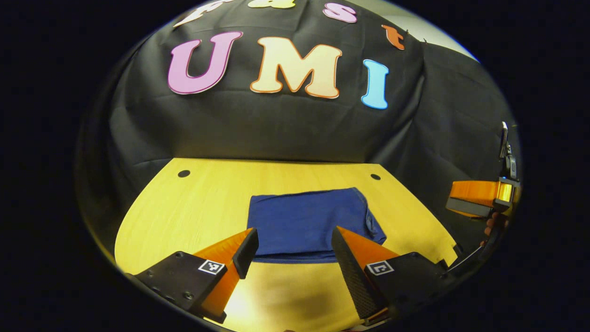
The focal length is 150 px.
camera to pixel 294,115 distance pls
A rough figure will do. Approximately 53 cm.
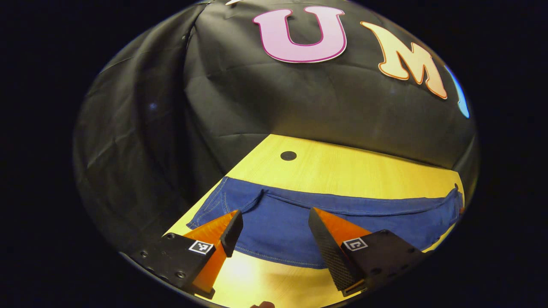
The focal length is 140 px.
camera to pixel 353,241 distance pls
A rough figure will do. Approximately 6 cm.
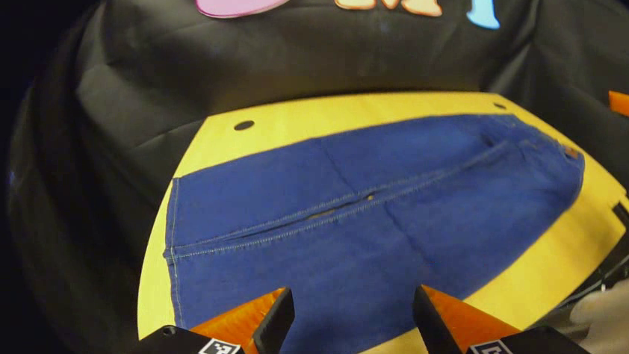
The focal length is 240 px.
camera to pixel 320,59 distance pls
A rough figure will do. Approximately 56 cm.
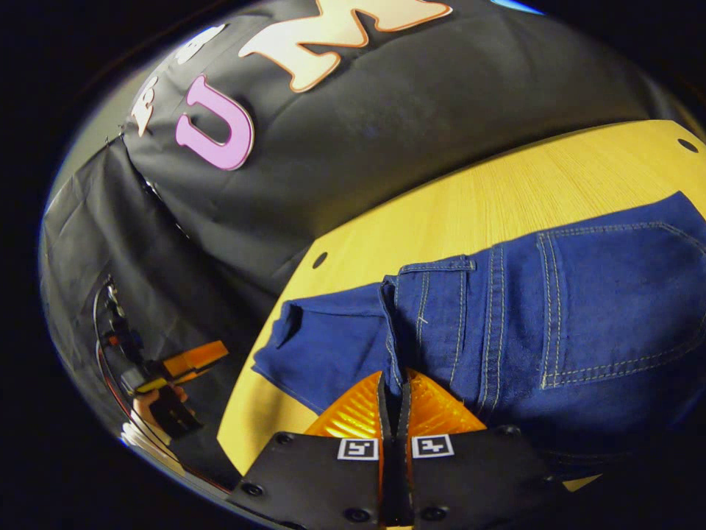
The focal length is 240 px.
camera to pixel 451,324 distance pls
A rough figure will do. Approximately 13 cm.
